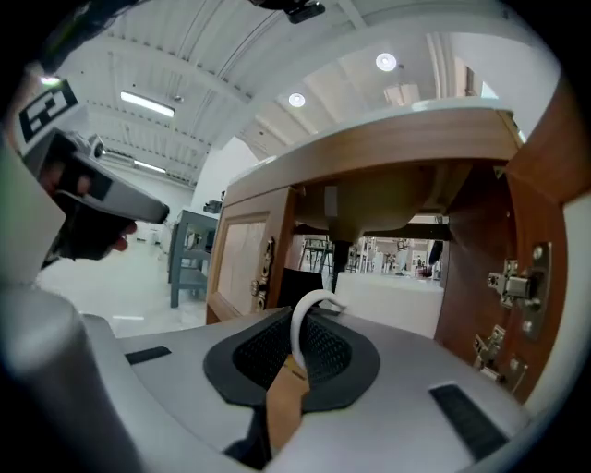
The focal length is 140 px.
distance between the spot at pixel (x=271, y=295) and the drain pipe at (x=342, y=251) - 0.18 metres.
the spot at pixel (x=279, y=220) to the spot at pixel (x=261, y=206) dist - 0.06 metres.
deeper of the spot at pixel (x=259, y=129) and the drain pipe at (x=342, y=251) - The spot at pixel (x=259, y=129).
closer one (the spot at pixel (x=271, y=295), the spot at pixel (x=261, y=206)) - The spot at pixel (x=271, y=295).
